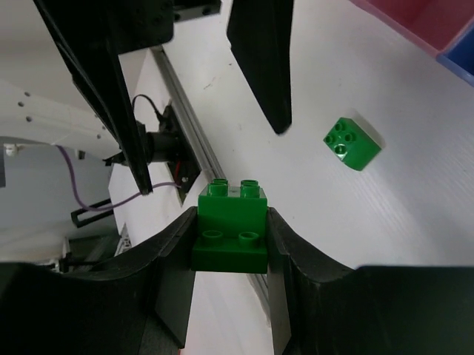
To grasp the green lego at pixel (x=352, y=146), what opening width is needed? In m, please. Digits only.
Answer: 0.03
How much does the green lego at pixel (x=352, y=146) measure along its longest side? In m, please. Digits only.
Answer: 0.05
